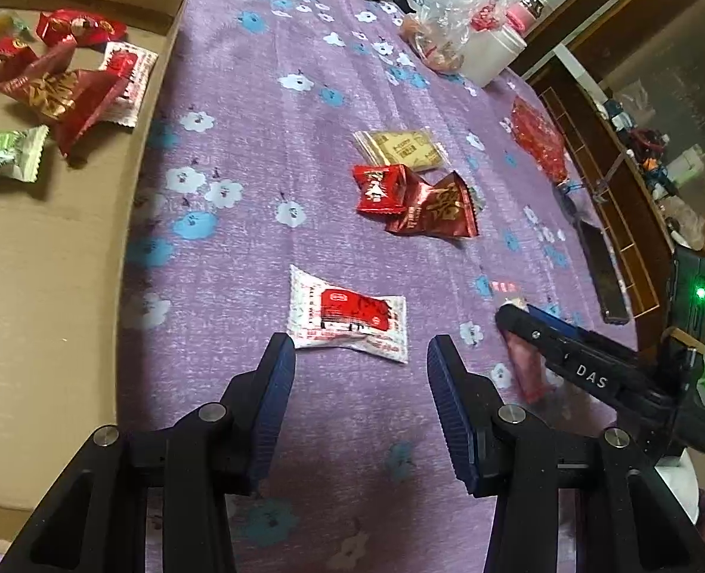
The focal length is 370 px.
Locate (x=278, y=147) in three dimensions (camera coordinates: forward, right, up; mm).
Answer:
(216, -47, 87)

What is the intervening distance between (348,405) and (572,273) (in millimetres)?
349

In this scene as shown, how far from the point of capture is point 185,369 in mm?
139

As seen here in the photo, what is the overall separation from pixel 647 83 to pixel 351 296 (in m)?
1.654

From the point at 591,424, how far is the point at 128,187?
0.411m

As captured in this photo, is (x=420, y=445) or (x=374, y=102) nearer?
(x=420, y=445)

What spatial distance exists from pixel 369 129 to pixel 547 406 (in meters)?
0.268

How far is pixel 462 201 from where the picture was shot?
0.255 meters

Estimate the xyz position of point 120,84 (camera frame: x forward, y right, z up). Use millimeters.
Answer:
(142, -122, 102)

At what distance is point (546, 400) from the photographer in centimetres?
26.2

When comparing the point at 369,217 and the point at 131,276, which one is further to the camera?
the point at 369,217

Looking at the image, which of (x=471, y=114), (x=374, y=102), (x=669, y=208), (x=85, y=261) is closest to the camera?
(x=85, y=261)

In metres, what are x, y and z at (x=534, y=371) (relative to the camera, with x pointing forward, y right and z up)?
(0.262, 0.144, -0.070)

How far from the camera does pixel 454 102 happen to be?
0.385 m

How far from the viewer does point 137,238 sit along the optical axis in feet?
0.481

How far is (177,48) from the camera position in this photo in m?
0.198

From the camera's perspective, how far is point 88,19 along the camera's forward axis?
0.454 ft

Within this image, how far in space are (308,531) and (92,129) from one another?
220 millimetres

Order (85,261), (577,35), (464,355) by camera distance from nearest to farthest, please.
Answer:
(85,261), (464,355), (577,35)

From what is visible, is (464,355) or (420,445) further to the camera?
(464,355)

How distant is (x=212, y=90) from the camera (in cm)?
20.3

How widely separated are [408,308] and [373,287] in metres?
0.027

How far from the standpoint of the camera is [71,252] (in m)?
0.123
